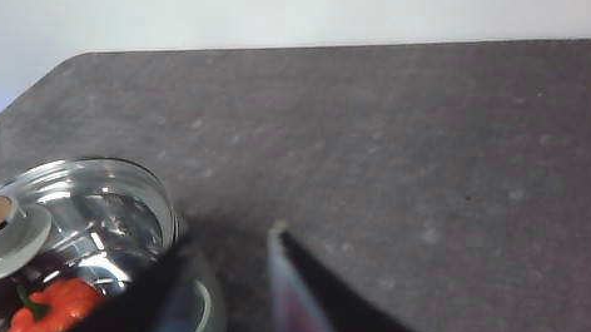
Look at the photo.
**The pumpkin at column 50, row 310 is the target. How far do I shift sideways and vertically to align in centimeters?**
Left by 14.0cm, down by 20.9cm

**How far is the fingertip position from the lid at column 113, row 213 in centimeters?**
39.6cm

**From the tips of the fingers, how far forward along the approach axis is the pumpkin at column 50, row 310 in centimeters?**
24.0cm

